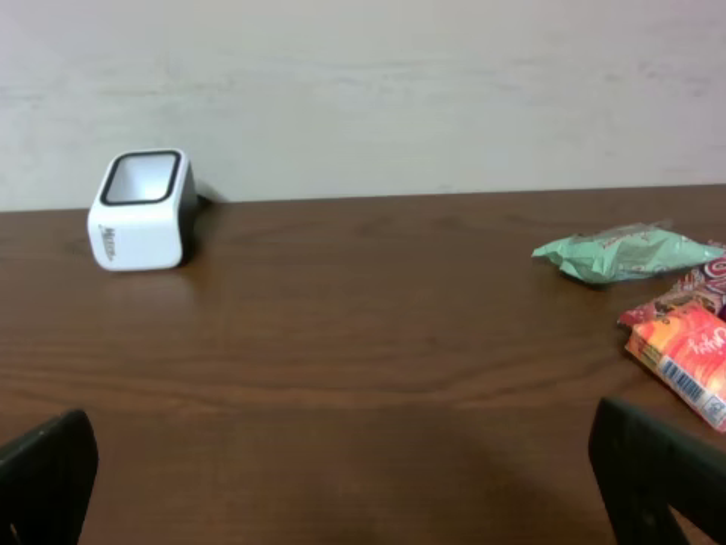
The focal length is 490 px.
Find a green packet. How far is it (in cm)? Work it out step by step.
Pixel: (632, 252)
Edges: (624, 228), (632, 278)
Size in pixels = √((632 − 624)² + (278 − 228)²) = 51 px
Physical size ≈ 4.4 cm
Distance = focal length × physical size / size in pixels = 490 × 4.4 / 51 = 42.3 cm
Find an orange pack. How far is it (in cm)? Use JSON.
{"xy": [723, 373], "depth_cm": 29.0}
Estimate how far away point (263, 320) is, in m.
0.408
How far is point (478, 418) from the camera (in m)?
0.308
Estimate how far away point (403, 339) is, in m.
0.377
